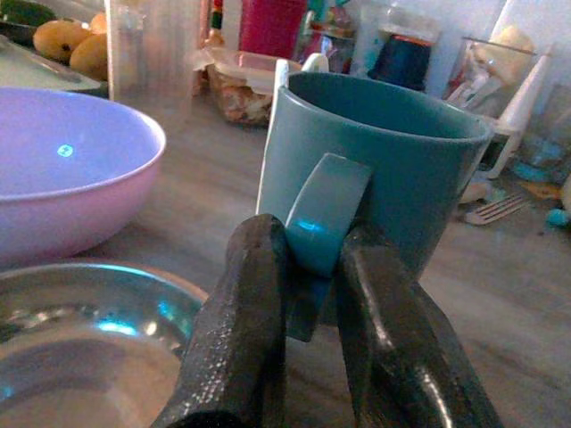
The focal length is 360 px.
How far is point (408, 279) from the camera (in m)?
0.07
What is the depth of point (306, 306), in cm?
9.3
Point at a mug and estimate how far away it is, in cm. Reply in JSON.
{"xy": [377, 152], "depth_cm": 10.4}
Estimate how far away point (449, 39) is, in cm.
51.5
